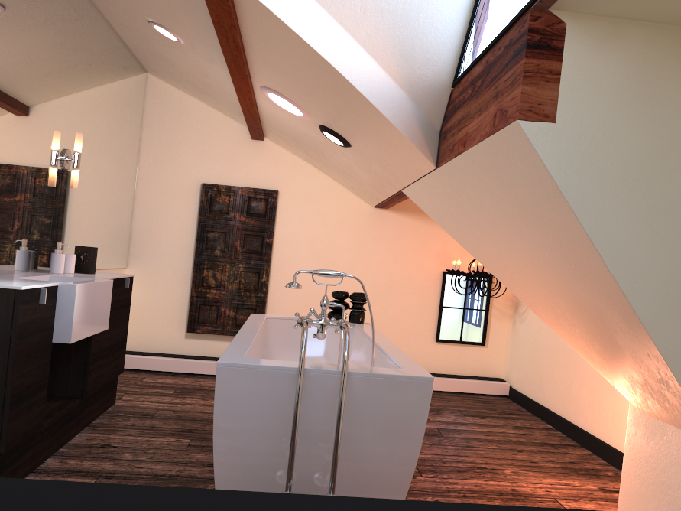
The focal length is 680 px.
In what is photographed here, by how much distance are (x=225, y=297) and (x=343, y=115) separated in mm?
2664

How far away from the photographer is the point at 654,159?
2.20 meters

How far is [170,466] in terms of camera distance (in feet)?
10.7

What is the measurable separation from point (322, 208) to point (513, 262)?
9.92ft

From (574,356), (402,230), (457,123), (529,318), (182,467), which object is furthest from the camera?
(402,230)

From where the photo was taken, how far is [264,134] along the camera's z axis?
575cm

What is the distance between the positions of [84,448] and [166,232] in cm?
268

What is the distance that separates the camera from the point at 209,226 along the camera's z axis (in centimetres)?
579

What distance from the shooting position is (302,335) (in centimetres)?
247

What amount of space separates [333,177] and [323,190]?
0.18 m

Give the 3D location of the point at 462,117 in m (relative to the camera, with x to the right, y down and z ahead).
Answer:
(0.53, -0.60, 2.96)

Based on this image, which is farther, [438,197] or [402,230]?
[402,230]

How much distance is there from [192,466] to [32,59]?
2167 millimetres

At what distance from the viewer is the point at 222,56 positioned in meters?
3.89

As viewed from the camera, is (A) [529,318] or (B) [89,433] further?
(A) [529,318]

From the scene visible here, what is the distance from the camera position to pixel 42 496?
74 centimetres

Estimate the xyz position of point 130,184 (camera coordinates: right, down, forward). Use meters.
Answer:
(-1.73, -0.58, 5.62)

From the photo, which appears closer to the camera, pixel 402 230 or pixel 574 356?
pixel 574 356

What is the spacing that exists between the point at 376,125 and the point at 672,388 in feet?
5.93

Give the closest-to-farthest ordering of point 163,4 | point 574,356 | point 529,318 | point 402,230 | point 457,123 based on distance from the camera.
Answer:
point 457,123
point 163,4
point 574,356
point 529,318
point 402,230

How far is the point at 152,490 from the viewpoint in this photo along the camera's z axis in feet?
2.57

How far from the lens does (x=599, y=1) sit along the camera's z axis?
6.87 ft

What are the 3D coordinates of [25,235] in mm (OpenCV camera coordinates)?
(-1628, -104, 3538)
